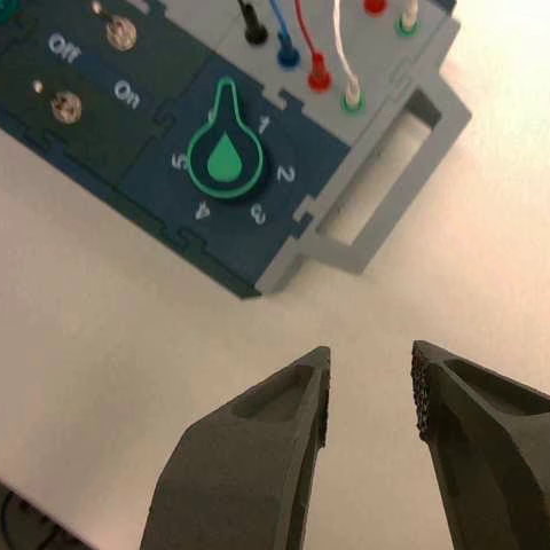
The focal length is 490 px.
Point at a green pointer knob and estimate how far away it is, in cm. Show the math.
Pixel: (224, 154)
Endpoints: (187, 155), (250, 129)
Size in pixels = √((250 − 187)² + (155 − 129)²) = 68 px
Real size ≈ 3.7 cm
Depth = focal length × real size ÷ size in pixels = 490 × 3.7 ÷ 68 = 26.7 cm
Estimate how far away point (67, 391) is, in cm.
36.6
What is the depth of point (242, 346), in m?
0.368
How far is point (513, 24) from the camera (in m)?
0.375
